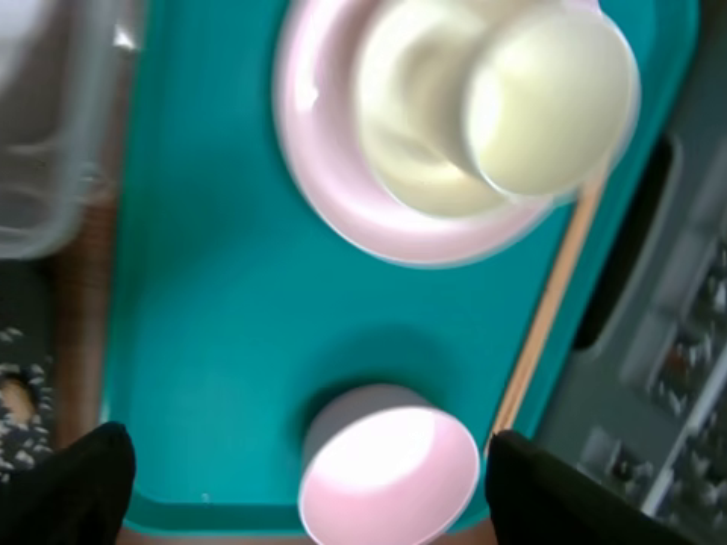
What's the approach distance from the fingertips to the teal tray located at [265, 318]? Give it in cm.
18.9 centimetres
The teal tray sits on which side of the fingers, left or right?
left
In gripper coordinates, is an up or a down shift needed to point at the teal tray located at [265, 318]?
down
